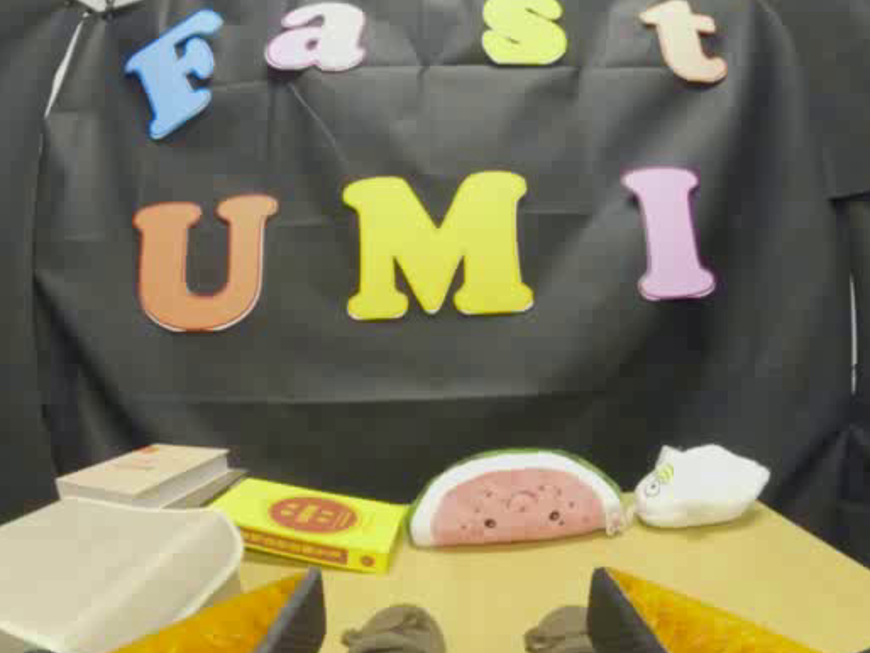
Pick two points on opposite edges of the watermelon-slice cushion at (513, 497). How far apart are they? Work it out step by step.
Physical size ≈ 28.5 cm
Opposite edges: (414, 506), (619, 489)
Size in the image = √((619 − 414)² + (506 − 489)²) = 206 px
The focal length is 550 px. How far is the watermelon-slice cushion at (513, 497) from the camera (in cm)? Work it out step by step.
Distance = focal length × physical size / size in the image = 550 × 28.5 / 206 = 76.1 cm
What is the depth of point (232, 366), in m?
1.03
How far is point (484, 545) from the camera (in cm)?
71.2
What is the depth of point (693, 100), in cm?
106.4
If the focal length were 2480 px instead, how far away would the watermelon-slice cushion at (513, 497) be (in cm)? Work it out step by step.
Distance = focal length × physical size / size in the image = 2480 × 28.5 / 206 = 343.1 cm
